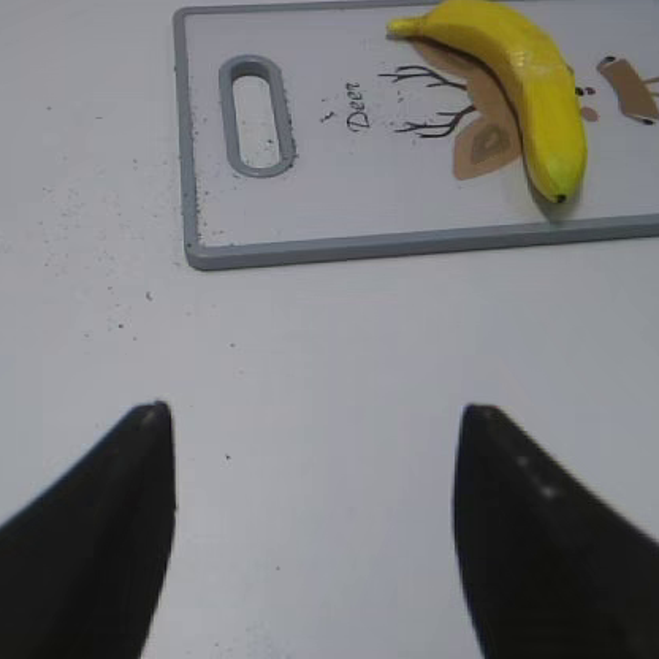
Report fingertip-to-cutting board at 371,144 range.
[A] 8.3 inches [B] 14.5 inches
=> [B] 14.5 inches
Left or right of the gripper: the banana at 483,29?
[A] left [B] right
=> [B] right
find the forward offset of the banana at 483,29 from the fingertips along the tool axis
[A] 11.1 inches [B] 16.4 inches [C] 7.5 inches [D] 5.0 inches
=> [B] 16.4 inches
